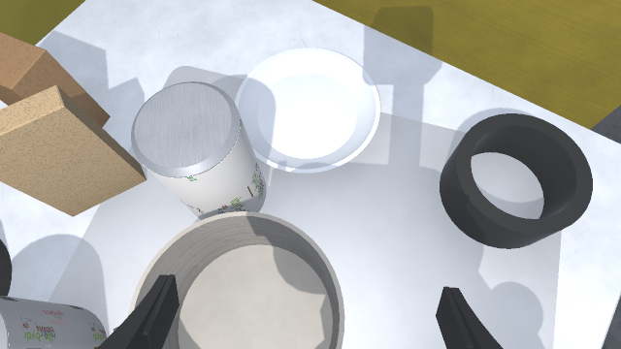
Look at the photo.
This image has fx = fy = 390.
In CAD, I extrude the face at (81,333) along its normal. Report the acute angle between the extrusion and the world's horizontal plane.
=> ~0 deg
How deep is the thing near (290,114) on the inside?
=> ~0.013 metres
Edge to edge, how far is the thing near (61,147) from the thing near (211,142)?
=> ~0.044 metres
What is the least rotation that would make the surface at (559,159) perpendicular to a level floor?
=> ~0 deg
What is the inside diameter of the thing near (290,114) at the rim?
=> ~0.125 metres
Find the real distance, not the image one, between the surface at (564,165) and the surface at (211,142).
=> ~0.265 metres
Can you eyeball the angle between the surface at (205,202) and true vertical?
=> ~0 deg
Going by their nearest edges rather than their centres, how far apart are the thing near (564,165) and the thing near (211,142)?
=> ~0.149 metres
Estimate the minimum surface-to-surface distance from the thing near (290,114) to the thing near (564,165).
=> ~0.066 metres
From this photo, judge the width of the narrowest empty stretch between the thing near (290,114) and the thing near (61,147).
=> ~0.091 metres
